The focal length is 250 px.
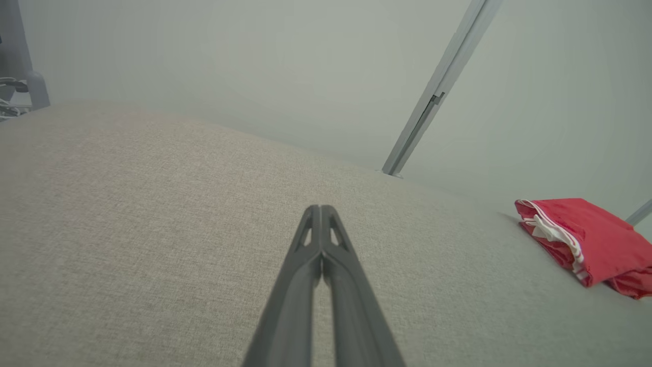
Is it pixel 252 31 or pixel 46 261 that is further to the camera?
pixel 252 31

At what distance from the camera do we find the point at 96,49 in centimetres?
56.2

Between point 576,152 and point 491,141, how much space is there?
0.28 metres

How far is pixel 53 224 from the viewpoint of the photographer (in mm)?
178

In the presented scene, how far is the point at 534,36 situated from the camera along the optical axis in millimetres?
590

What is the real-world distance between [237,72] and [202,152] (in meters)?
0.37

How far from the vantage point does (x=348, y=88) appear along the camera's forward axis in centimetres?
64.7

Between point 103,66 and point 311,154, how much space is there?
0.58m

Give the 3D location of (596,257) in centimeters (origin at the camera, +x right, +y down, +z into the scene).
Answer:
(40.7, 12.0, 35.7)

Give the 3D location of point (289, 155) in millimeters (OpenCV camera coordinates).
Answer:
(-56, -34, 395)

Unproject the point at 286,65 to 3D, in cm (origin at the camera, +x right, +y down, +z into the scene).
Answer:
(-9.3, -27.0, 60.9)

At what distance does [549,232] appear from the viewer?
1.332 ft

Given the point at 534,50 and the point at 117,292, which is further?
the point at 534,50

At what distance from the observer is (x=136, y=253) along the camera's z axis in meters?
0.18

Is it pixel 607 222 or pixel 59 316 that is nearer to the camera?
pixel 59 316

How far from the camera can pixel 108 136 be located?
0.942ft

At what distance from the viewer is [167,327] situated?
0.15 m

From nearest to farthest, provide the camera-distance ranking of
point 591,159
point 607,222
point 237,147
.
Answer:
point 237,147 < point 607,222 < point 591,159

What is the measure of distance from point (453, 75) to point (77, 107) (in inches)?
29.62

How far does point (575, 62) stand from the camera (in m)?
0.61

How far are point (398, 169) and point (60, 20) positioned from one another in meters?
0.93

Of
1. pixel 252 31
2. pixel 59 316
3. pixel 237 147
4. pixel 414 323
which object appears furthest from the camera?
pixel 252 31

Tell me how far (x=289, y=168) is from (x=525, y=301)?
0.32 metres
